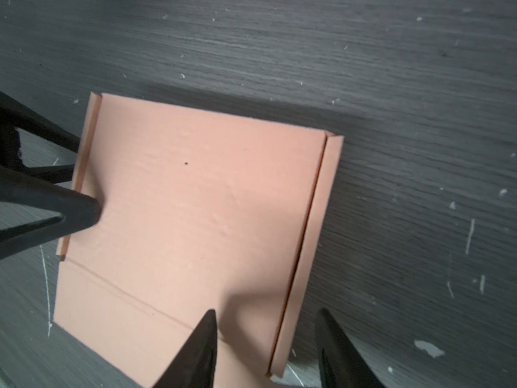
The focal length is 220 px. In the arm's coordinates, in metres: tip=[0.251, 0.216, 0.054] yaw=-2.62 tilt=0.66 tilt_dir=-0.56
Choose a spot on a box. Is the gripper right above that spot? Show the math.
Box: pixel (190, 208)
Going straight down, the gripper lands at: (266, 318)
Offset right in the picture ≈ -0.039 m
Offset up in the picture ≈ 0.047 m
Picture right, in the arm's axes = (cos(yaw), sin(yaw)) = (cos(-2.62), sin(-2.62)) = (-0.867, -0.498)
Picture up, in the arm's axes = (-sin(yaw), cos(yaw)) = (0.498, -0.867)
Move = offset right × picture right + offset up × picture up = -0.039 × (-0.867, -0.498) + 0.047 × (0.498, -0.867) = (0.057, -0.021) m
Goal = tip + move = (0.251, 0.216) + (0.057, -0.021) = (0.308, 0.195) m
Length of the move = √(0.057² + (-0.021)²) = 0.061 m
Lined up (within 0.02 m)? 0.061 ≥ 0.02, so no
